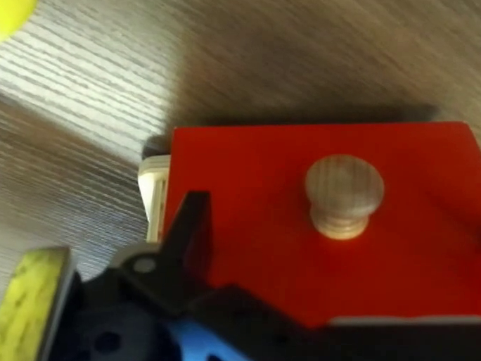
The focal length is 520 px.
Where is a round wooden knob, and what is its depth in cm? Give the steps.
Pixel: (344, 184)
Opposite edges: (344, 155), (344, 239)
Size in the image = 239 - 155 = 84 px
Real size ≈ 2.7 cm
Distance = focal length * real size / size in the image = 520 * 2.7 / 84 = 16.7 cm
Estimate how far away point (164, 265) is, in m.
0.112
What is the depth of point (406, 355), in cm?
8.8
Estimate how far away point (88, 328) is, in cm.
10.8
